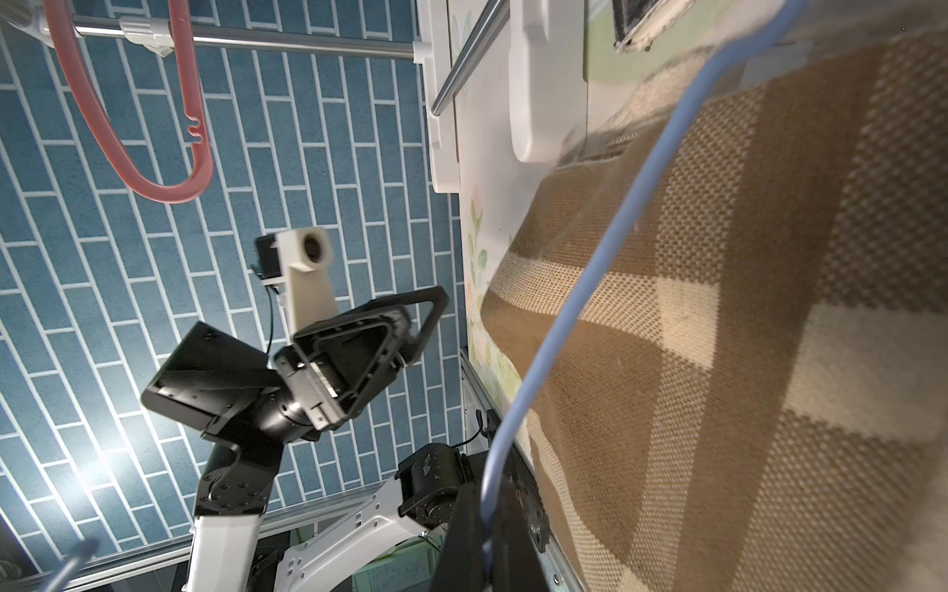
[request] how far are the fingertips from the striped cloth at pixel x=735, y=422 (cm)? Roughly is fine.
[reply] about 8 cm
